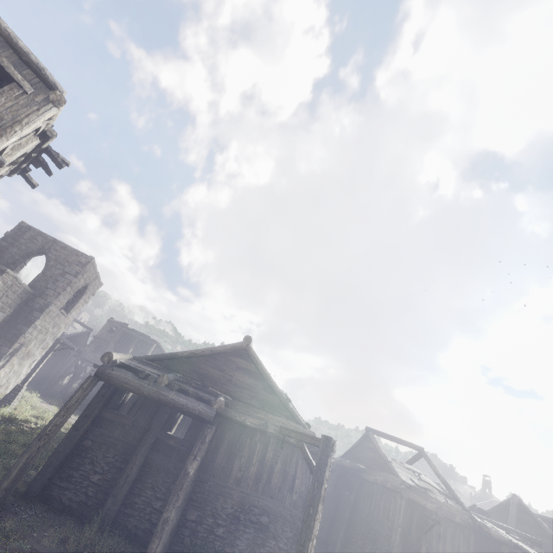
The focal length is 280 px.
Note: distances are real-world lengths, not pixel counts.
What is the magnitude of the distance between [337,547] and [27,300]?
2789cm

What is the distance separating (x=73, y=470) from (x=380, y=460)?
63.2ft

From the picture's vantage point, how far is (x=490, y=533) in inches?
642

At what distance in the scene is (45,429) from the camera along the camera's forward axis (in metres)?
8.74

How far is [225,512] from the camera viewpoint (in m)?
10.4

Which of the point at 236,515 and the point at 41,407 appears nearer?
the point at 236,515

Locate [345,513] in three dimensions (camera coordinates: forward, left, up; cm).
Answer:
(2048, -509, -1757)

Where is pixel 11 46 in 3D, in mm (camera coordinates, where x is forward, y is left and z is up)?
(7301, 6993, 6080)

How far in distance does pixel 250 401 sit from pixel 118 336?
1194 inches

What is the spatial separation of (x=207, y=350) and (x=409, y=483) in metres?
16.2

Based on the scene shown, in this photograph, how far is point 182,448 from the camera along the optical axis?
36.1 ft

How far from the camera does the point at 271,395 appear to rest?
12.9m

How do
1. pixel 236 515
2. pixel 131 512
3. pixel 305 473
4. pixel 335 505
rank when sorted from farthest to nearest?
1. pixel 335 505
2. pixel 305 473
3. pixel 236 515
4. pixel 131 512

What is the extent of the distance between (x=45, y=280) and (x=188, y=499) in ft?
65.3

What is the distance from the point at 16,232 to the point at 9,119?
19.9m

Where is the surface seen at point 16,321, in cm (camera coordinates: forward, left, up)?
(1964, 1844, -322)

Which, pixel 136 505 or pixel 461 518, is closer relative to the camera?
pixel 136 505

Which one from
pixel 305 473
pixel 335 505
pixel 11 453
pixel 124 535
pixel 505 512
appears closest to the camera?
pixel 124 535

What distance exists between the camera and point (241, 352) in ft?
44.0

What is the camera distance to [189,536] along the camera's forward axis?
965cm

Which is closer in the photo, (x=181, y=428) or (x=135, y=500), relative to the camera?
(x=135, y=500)

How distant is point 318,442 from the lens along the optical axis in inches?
269

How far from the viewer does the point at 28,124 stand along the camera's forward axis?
7527 millimetres
